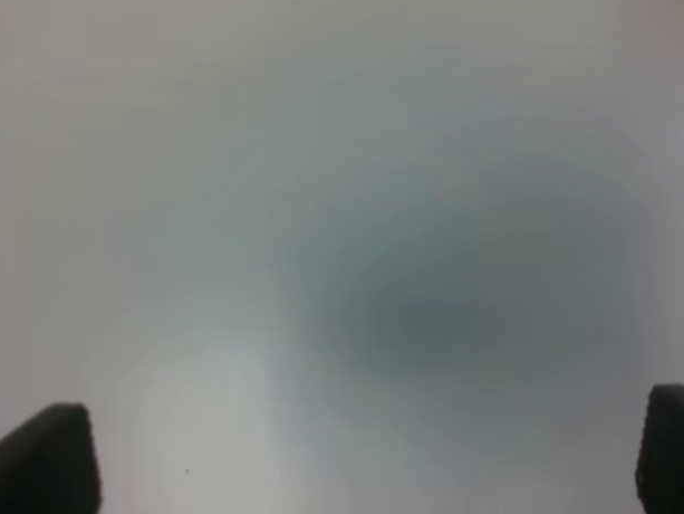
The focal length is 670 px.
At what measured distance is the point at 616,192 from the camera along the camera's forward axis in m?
0.328

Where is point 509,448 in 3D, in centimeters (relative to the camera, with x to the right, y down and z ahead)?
(7.8, 8.9, 31.7)

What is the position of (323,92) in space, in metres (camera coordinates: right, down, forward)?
(-0.010, -0.082, 0.338)

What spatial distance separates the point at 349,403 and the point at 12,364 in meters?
0.166

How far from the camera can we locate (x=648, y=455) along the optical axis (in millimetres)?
117

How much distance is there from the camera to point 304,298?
0.328 m

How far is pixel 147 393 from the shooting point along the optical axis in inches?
12.83

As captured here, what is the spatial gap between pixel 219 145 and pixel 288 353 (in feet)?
0.358

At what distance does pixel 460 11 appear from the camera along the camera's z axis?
33.9cm

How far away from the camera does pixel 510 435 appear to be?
0.317m

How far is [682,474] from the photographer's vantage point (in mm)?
106

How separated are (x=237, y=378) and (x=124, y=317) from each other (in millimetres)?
63

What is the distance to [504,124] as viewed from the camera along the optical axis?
1.093 ft

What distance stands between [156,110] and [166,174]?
3.4 centimetres

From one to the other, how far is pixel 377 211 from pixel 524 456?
0.134m

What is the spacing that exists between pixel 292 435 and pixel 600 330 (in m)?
0.154

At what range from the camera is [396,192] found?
33.2 centimetres

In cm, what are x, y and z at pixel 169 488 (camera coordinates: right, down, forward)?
(-8.2, 11.0, 32.0)
